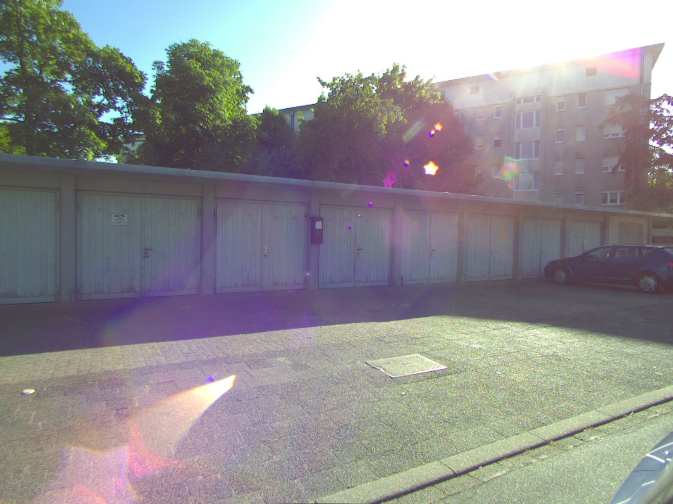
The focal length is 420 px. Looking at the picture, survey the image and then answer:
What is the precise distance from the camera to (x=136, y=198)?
912 cm

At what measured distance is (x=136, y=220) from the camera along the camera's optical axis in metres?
9.17

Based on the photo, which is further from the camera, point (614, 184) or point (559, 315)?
point (614, 184)

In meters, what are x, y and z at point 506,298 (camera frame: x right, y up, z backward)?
(4.17, -1.11, -10.41)

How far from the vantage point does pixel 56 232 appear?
8420 mm

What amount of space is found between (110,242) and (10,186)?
2.06 m

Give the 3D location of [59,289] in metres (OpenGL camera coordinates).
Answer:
(-5.73, -0.75, -8.47)

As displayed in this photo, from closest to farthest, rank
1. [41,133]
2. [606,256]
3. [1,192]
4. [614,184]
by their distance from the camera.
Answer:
[1,192], [41,133], [606,256], [614,184]

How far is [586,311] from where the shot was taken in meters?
8.56

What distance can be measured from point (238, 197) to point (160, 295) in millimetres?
2893

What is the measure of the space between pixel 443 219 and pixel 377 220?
8.57 ft

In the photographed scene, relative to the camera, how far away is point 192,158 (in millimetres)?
17503

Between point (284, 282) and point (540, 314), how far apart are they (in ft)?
19.7

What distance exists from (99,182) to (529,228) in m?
14.2

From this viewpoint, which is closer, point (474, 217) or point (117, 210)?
point (117, 210)

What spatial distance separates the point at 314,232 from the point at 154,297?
4.16 m

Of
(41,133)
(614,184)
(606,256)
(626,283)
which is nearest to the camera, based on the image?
(41,133)

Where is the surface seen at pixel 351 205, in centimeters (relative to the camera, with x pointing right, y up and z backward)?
(44, 128, -1195)

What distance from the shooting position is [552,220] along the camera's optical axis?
1646cm

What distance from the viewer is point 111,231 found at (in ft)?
29.2

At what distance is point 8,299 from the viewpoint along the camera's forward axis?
8056 mm

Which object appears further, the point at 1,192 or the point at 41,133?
the point at 41,133

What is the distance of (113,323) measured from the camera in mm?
6782
